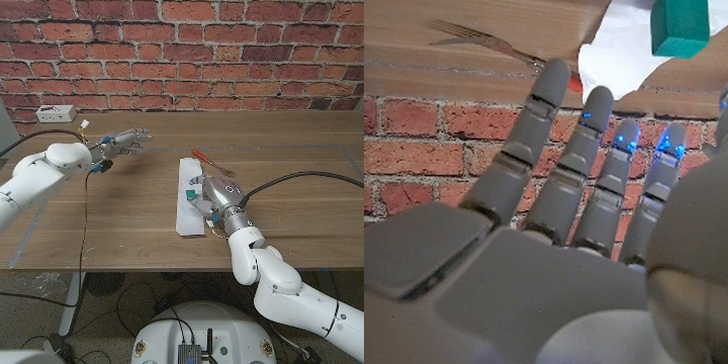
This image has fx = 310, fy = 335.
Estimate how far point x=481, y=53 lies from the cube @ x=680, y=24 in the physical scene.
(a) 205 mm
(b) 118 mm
(a) 205 mm
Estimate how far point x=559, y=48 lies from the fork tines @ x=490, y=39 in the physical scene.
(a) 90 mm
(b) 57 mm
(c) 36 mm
(b) 57 mm
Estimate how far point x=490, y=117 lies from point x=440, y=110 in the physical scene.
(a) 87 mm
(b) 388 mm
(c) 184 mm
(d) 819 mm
(a) 87 mm
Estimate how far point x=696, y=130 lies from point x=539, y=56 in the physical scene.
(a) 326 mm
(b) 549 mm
(b) 549 mm
